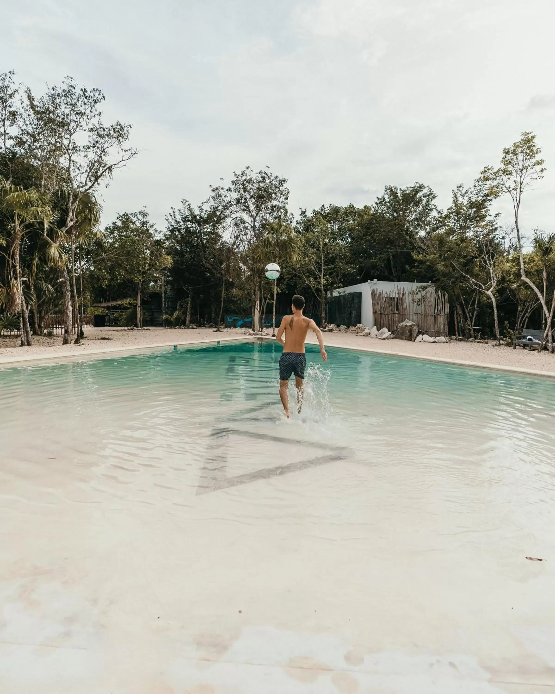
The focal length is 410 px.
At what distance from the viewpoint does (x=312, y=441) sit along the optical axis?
4.94 m

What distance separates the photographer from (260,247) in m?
21.0

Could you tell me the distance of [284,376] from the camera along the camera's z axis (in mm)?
5867

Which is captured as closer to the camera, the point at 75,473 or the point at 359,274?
the point at 75,473

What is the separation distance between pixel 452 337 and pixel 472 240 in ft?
16.5

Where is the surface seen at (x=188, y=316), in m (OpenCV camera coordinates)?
(-6.86, -2.37, 31.28)

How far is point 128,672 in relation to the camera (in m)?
1.60

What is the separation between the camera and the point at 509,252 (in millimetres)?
18578

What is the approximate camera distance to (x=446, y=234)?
19.7 metres

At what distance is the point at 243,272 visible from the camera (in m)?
23.4

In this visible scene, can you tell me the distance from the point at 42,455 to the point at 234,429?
7.29 feet

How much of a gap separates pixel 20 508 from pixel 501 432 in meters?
5.60

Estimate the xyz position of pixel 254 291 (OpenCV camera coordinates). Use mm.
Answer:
(-1327, -3189, 23266)

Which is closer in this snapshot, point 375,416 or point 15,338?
point 375,416

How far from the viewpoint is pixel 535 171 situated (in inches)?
554

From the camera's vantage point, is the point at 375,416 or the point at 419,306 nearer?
the point at 375,416

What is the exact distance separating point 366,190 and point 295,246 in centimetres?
1412

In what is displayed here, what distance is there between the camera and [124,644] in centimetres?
175

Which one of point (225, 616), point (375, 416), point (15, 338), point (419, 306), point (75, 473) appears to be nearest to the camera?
point (225, 616)

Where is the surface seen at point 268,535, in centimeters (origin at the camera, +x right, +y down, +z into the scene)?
(-6, 129, 278)

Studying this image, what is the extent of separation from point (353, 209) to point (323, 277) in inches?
306

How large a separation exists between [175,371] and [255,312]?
13094mm

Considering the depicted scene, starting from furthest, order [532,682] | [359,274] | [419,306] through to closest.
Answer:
[359,274]
[419,306]
[532,682]
